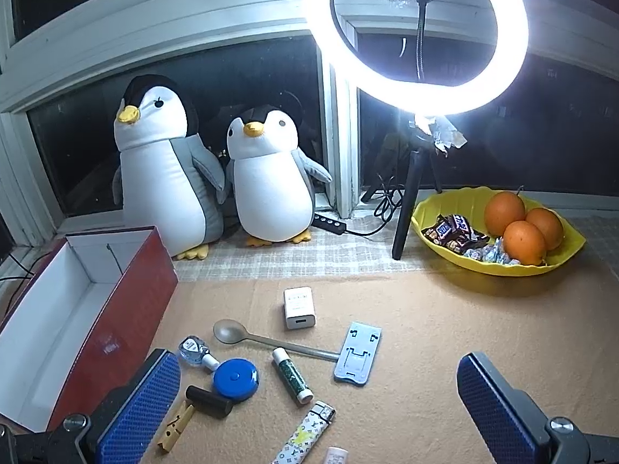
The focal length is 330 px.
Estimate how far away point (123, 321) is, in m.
0.330
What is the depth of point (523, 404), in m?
0.072
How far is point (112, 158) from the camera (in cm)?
56.7
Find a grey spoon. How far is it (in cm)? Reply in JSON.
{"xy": [227, 331], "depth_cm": 38.8}
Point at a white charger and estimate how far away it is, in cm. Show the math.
Pixel: (299, 306)
Edge pixels: (296, 287), (301, 327)
Span in the image = √((301 − 296)² + (327 − 287)²) = 40 px
True span ≈ 5.2 cm
Distance = focal length × true span ÷ span in the image = 330 × 5.2 ÷ 40 = 42.9 cm
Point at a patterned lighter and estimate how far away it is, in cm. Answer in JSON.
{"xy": [320, 416], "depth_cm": 30.0}
